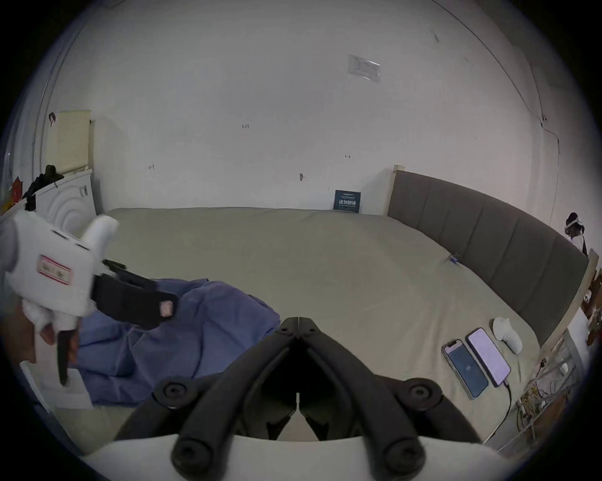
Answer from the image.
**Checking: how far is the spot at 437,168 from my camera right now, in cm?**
Around 106.8 cm.

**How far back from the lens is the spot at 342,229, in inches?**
The spot at 342,229 sits about 30.0 in away.

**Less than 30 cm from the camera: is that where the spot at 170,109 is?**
No

